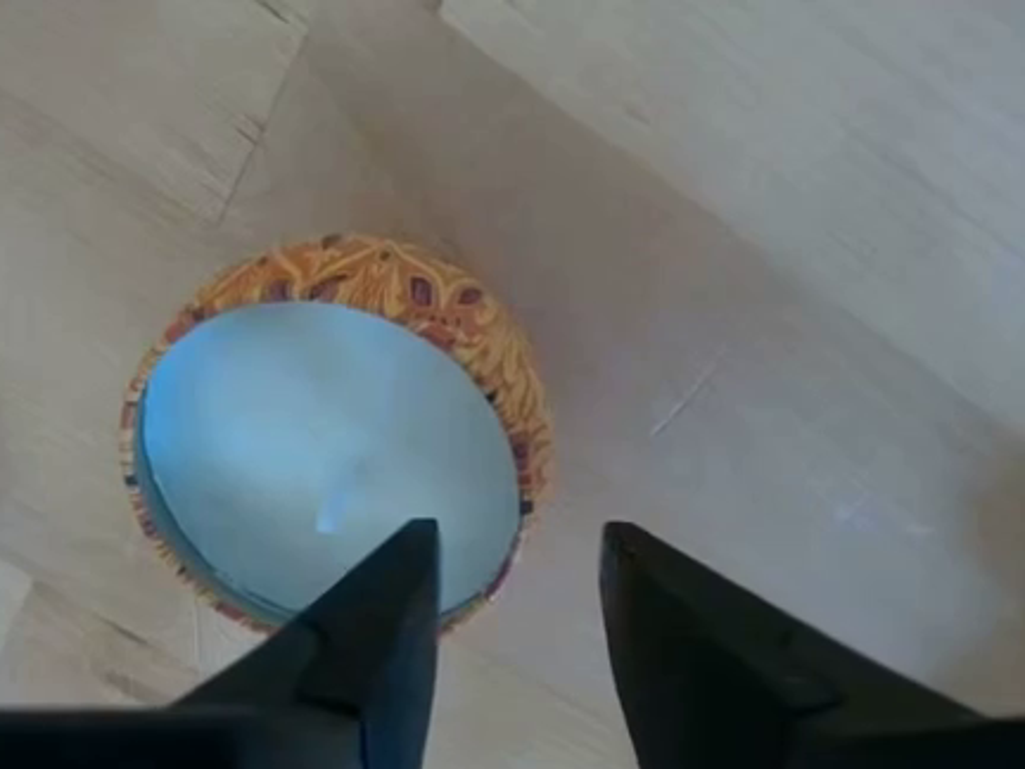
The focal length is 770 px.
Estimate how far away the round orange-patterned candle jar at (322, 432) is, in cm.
10.4
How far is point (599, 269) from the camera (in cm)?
12.3
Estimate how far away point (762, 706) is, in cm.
6.2
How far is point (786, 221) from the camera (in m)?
0.116
